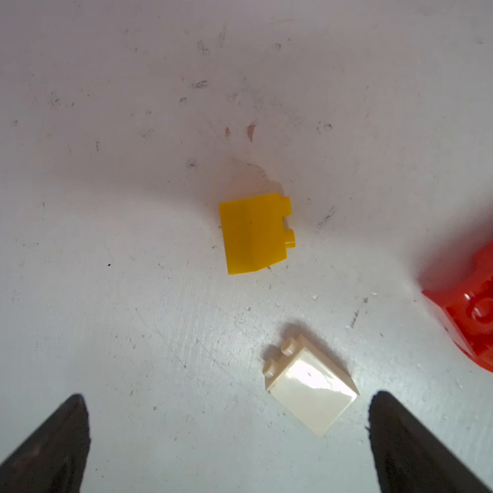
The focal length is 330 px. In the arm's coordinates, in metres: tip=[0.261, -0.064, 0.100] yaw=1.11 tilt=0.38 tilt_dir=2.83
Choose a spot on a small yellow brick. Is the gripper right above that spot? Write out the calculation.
Small yellow brick: at (255, 234)
Going straight down, the gripper lands at: (232, 307)
Offset right in the picture ≈ 0.011 m
Offset up in the picture ≈ 0.042 m
Picture right, in the arm's axes = (cos(yaw), sin(yaw)) = (cos(1.11), sin(1.11)) = (0.445, 0.896)
Picture up, in the arm's axes = (-sin(yaw), cos(yaw)) = (-0.896, 0.445)
Move = offset right × picture right + offset up × picture up = 0.011 × (0.445, 0.896) + 0.042 × (-0.896, 0.445) = (-0.033, 0.029) m
Target = tip + move = (0.261, -0.064) + (-0.033, 0.029) = (0.228, -0.035) m
Distance to move = √((-0.033)² + 0.029²) = 0.044 m
Lined up (within 0.02 m)? 0.044 ≥ 0.02, so no
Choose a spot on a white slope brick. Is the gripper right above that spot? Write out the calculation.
White slope brick: at (310, 387)
Going straight down, the gripper lands at: (232, 307)
Offset right in the picture ≈ 0.041 m
Offset up in the picture ≈ -0.035 m
Picture right, in the arm's axes = (cos(yaw), sin(yaw)) = (cos(1.11), sin(1.11)) = (0.445, 0.896)
Picture up, in the arm's axes = (-sin(yaw), cos(yaw)) = (-0.896, 0.445)
Move = offset right × picture right + offset up × picture up = 0.041 × (0.445, 0.896) + (-0.035) × (-0.896, 0.445) = (0.050, 0.021) m
Target = tip + move = (0.261, -0.064) + (0.050, 0.021) = (0.311, -0.043) m
Distance to move = √(0.050² + 0.021²) = 0.054 m
Lined up (within 0.02 m)? 0.054 ≥ 0.02, so no
